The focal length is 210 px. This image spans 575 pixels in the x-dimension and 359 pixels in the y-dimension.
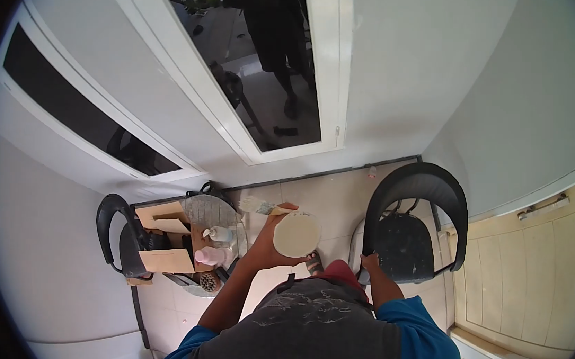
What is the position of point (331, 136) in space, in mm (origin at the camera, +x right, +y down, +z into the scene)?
(234, -229, 1102)

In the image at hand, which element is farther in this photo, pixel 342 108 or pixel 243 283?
pixel 342 108

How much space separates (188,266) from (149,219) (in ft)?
1.08

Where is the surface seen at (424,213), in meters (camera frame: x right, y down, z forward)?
(1.070, 0.286, 1.419)

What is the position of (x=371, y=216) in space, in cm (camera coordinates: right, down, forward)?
(35.5, 16.0, 85.0)

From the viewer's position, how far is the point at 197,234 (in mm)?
931

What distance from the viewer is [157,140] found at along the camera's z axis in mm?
906

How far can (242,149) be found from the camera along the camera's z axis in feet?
3.75

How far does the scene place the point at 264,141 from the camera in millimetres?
1890

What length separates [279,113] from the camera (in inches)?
73.81

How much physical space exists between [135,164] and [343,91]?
1.83 m

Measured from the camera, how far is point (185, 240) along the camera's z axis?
3.197 feet

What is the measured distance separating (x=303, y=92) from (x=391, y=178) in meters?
1.35

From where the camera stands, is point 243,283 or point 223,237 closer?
point 243,283

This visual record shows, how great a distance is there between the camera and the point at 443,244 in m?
1.29

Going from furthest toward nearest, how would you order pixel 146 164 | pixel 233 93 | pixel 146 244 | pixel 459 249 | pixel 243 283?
pixel 146 164 > pixel 233 93 > pixel 146 244 > pixel 459 249 > pixel 243 283

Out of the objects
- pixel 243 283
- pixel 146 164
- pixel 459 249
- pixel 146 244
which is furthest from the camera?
pixel 146 164

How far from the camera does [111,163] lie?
101.8 cm

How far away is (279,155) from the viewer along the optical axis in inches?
50.16

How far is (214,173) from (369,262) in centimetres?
111.3

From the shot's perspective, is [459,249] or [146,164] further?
[146,164]

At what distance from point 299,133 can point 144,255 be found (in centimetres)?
151.4

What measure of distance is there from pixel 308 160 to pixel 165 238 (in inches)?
39.37
